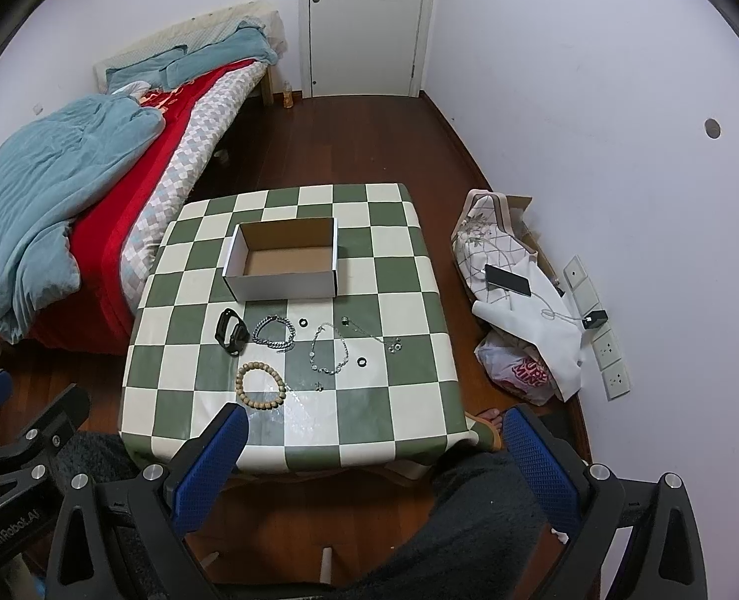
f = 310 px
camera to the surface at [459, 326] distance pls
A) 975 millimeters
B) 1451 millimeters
A)
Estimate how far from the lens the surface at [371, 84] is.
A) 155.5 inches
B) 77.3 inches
B)
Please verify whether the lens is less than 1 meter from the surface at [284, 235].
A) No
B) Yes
B)
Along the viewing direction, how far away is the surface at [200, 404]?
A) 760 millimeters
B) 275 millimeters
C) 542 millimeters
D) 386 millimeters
D)
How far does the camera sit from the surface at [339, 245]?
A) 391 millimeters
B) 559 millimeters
B)
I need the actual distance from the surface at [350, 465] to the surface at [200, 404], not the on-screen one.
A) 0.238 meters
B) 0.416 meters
A)
